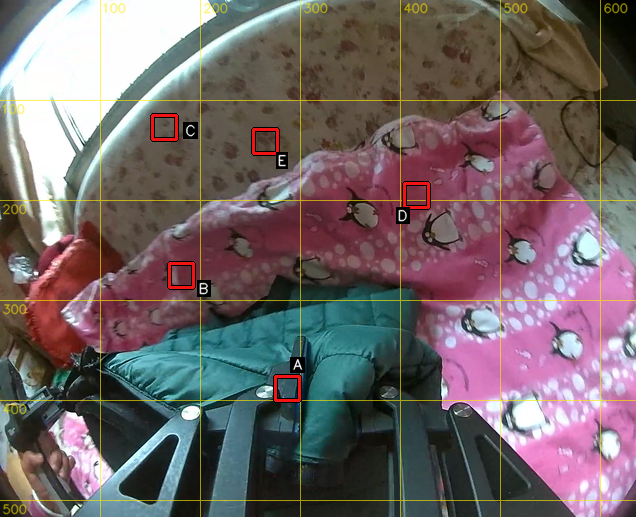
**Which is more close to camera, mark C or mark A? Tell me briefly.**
I'd say mark A.

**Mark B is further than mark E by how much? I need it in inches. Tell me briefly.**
Around 3.3 inches deeper.

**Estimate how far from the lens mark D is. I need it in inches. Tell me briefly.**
The camera is 11.0 inches from mark D.

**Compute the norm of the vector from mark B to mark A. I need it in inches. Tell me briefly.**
It's about 15.7 inches.

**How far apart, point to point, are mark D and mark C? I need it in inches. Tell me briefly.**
That's roughly 17.7 inches.

